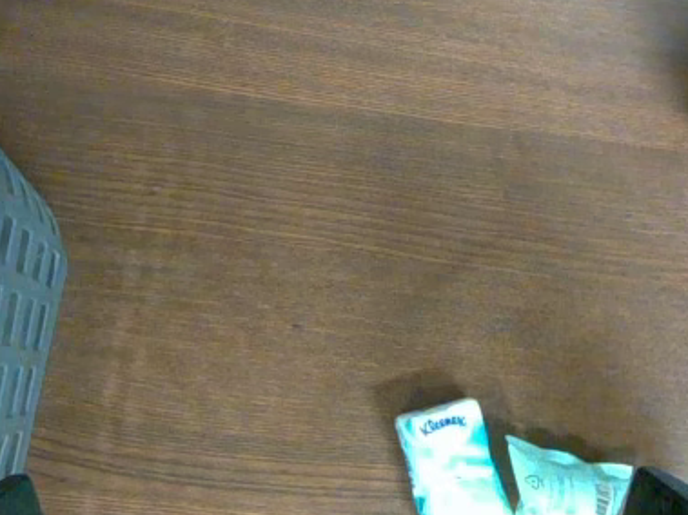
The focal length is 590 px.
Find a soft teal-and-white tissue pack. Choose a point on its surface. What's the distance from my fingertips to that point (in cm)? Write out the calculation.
Where the fingertips would meet: pixel (332, 506), depth ≈ 9.5 cm
Soft teal-and-white tissue pack: pixel (458, 494), depth ≈ 35.2 cm
Ahead = object depth - fingertip depth = 35.2 - 9.5 = 25.7 cm
Right of the fingertips ≈ 7.2 cm
Down from the fingertips ≈ 8.4 cm
Straight-line distance = sqrt(ahead^2 + right^2 + down^2) = sqrt(25.7^2 + 7.2^2 + 8.4^2) = 28.0 cm
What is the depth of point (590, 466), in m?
0.37
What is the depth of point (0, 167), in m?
0.28
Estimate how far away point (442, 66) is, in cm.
43.6
